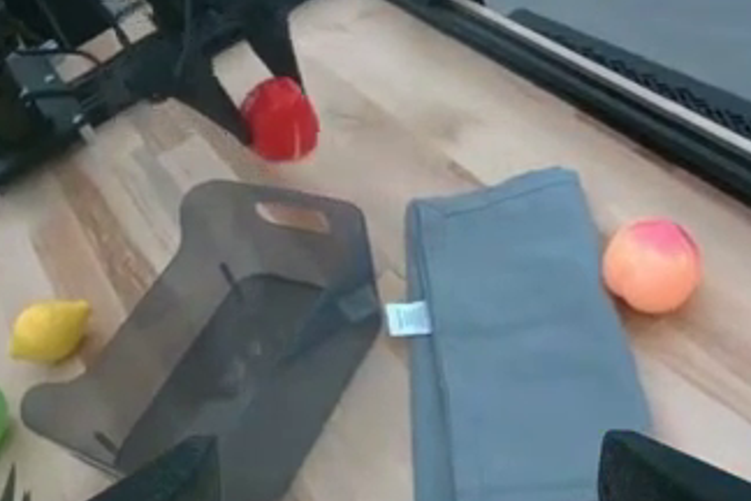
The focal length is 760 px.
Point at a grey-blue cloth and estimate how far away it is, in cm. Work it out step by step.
Pixel: (527, 386)
Edge pixels: (412, 356), (621, 331)
Span in the image = sqrt((621 - 412)**2 + (356 - 331)**2) = 210 px
Real span ~ 11.9 cm
Distance from the camera = focal length * real span / span in the image = 760 * 11.9 / 210 = 43.1 cm
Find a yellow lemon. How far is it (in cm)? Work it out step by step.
Pixel: (52, 318)
Edge pixels: (15, 324), (82, 334)
Span in the image = sqrt((82 - 15)**2 + (334 - 324)**2) = 68 px
Real span ~ 4.6 cm
Distance from the camera = focal length * real span / span in the image = 760 * 4.6 / 68 = 51.4 cm
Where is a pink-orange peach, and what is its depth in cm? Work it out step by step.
Pixel: (650, 260)
Edge pixels: (617, 230), (684, 298)
Span in the image = sqrt((684 - 617)**2 + (298 - 230)**2) = 95 px
Real span ~ 5.2 cm
Distance from the camera = focal length * real span / span in the image = 760 * 5.2 / 95 = 41.6 cm
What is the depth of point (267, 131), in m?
0.528
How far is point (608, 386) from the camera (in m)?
0.395
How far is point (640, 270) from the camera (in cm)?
40.7
